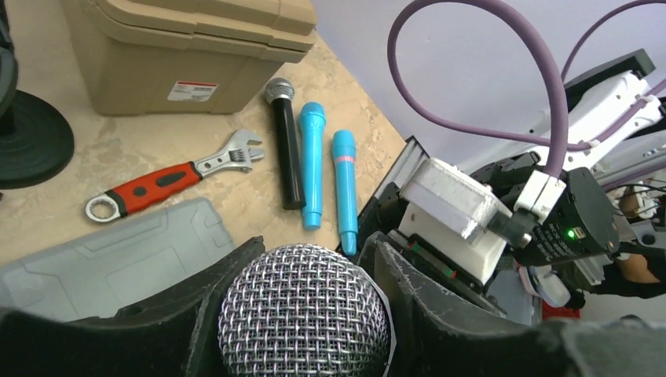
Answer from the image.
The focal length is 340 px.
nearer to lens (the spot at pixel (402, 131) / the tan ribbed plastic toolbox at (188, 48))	the tan ribbed plastic toolbox at (188, 48)
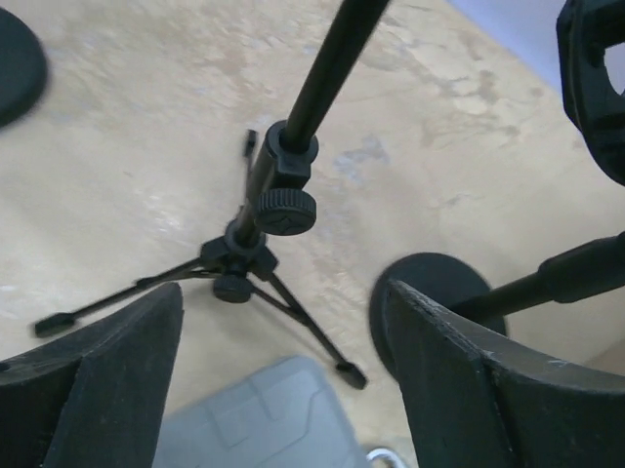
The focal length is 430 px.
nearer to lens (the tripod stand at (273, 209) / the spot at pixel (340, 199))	the tripod stand at (273, 209)
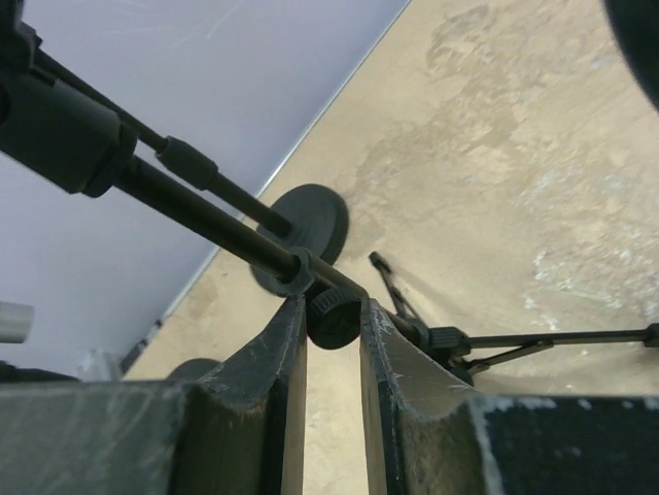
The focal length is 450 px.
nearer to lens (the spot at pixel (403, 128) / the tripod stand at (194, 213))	the tripod stand at (194, 213)
